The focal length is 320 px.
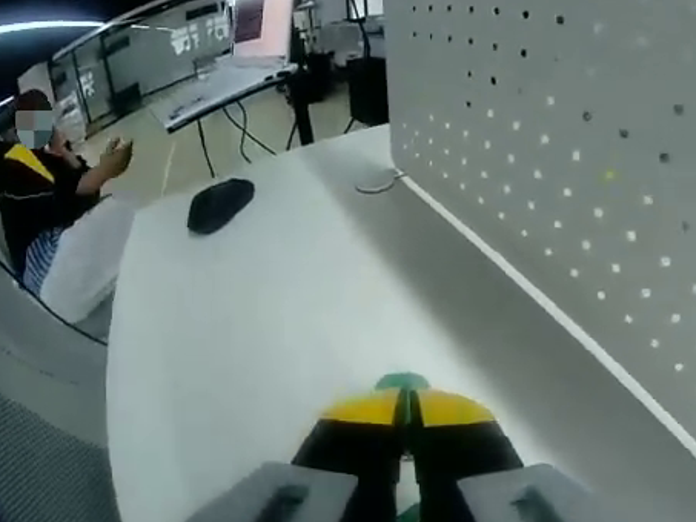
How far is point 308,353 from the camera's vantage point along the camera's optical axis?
23.4 centimetres

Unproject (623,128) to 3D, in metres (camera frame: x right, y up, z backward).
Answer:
(0.134, 0.065, -0.108)

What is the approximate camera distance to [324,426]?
0.254 feet

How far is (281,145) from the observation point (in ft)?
8.245

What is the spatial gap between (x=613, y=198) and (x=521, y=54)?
4.13 inches

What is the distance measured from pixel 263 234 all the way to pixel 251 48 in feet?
1.694

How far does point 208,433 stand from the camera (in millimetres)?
193

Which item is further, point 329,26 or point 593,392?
point 329,26

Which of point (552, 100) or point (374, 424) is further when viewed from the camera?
point (552, 100)

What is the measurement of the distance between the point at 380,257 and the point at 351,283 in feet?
0.128

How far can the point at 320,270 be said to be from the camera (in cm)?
29.4

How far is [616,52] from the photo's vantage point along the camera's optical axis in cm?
9.0

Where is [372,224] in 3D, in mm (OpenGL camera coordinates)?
(25, 37, -331)

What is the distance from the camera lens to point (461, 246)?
11.38 inches

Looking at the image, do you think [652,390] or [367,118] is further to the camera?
[367,118]

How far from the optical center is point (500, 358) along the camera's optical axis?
7.98 inches

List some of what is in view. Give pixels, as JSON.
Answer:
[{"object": "green hook", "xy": [401, 383]}]

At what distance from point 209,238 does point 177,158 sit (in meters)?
3.064
